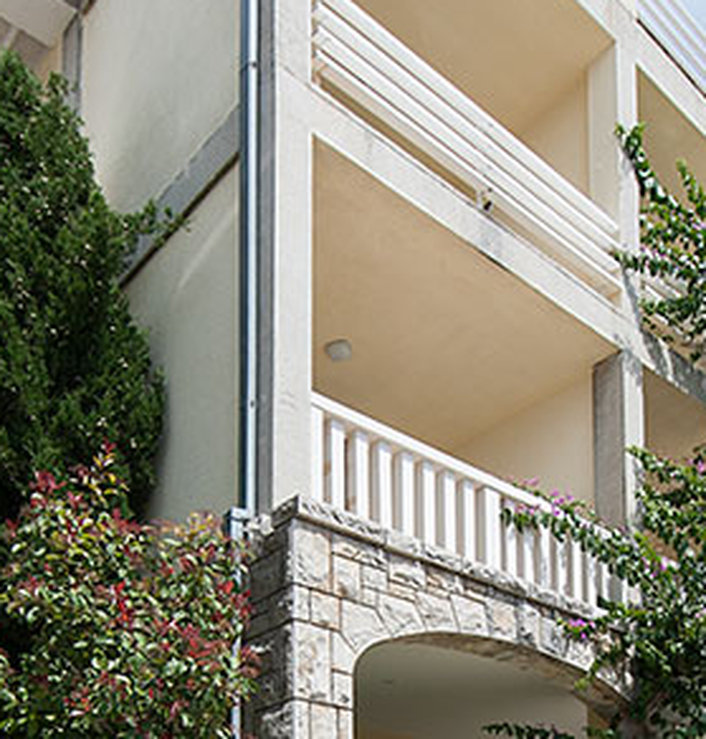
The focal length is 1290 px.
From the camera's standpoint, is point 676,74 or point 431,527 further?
point 676,74

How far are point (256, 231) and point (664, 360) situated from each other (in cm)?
550

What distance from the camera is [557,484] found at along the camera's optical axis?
1239cm

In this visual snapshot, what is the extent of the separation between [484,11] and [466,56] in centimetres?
63

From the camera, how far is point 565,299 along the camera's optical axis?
11.6 metres

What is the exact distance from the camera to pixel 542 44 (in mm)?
13240

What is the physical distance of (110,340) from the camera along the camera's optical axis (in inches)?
373

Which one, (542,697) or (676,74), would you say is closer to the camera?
(542,697)

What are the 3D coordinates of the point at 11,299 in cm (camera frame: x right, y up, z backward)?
(-243, 49, -916)

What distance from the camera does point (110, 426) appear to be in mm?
9085

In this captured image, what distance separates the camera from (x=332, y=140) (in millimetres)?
9460

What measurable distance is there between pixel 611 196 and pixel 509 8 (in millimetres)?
2044

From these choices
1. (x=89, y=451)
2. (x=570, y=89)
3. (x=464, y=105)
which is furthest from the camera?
(x=570, y=89)

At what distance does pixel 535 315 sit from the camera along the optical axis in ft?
37.9

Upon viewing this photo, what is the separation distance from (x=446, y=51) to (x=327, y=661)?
7417 mm

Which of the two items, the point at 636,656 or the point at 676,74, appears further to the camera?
the point at 676,74

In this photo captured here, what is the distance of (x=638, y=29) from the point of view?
45.1ft

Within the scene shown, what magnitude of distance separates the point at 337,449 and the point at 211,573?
157 cm

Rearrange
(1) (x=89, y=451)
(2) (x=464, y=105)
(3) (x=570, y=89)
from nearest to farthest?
(1) (x=89, y=451) → (2) (x=464, y=105) → (3) (x=570, y=89)

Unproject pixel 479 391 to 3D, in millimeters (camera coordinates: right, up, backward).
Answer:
(1242, -223, -12830)

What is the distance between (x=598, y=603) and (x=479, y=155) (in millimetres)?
3889

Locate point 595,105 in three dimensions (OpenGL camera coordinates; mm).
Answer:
(2420, 2626, -13268)

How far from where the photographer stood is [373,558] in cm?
843
